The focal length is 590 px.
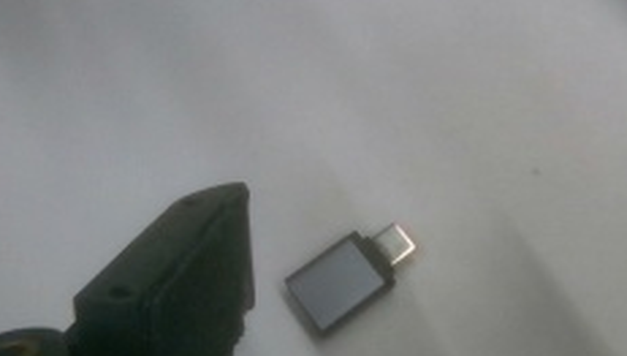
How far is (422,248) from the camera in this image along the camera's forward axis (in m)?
0.127

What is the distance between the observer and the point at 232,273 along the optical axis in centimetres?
9.0

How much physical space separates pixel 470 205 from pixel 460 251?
11 mm

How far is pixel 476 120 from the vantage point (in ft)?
0.454

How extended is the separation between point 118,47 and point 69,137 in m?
0.026

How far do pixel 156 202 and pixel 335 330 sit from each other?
5.0 cm

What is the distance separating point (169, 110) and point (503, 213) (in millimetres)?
83

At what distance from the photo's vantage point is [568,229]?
0.410 feet

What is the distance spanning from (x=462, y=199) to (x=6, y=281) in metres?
0.099

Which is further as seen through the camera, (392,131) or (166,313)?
(392,131)

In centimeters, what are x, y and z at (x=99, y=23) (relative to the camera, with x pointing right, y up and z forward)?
(-5.4, 4.0, 16.1)

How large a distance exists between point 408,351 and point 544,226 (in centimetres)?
4.1

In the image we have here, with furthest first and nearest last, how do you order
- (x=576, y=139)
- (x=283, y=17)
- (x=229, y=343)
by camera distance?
1. (x=283, y=17)
2. (x=576, y=139)
3. (x=229, y=343)

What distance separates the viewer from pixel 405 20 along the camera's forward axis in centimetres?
15.3

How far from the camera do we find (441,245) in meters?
0.127

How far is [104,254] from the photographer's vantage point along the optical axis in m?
0.134

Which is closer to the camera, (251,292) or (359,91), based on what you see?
(251,292)

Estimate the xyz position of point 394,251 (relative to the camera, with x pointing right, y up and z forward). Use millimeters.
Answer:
(18, -16, 127)

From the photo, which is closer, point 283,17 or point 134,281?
point 134,281

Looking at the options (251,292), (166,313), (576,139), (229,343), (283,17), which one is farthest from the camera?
(283,17)

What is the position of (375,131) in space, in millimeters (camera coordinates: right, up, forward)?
(15, 11, 140)

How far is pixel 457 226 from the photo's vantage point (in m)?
0.128

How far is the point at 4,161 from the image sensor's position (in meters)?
0.147
